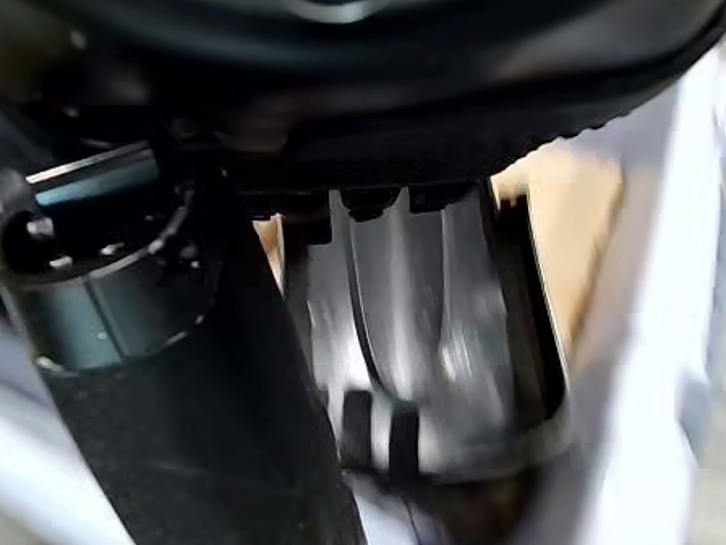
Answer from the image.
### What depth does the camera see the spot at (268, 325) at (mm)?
About 61 mm.

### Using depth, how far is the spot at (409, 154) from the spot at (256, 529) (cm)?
About 5 cm.

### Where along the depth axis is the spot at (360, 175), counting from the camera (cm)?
About 7 cm.

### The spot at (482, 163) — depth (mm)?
About 74 mm.

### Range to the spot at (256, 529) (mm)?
About 64 mm.

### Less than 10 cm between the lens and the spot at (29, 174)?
Yes.

